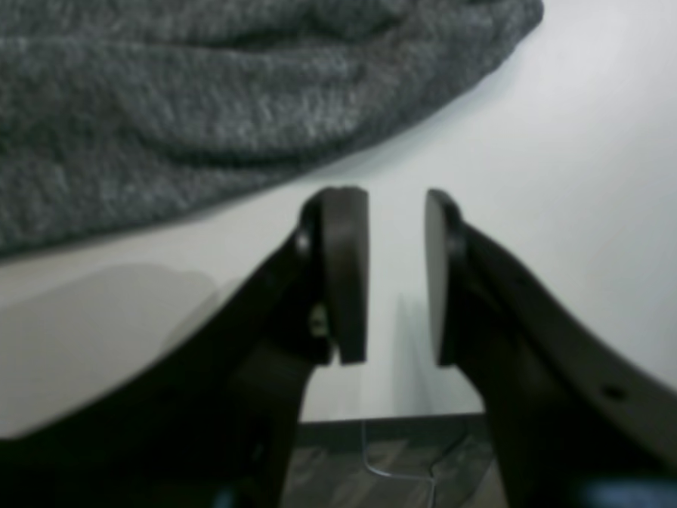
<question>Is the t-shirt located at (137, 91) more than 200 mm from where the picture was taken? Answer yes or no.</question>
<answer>no</answer>
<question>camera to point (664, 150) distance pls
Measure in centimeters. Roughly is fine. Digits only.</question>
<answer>20</answer>
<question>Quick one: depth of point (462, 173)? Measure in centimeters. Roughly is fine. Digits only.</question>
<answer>17</answer>
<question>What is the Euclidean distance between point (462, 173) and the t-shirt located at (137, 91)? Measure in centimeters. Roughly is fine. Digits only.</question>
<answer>12</answer>
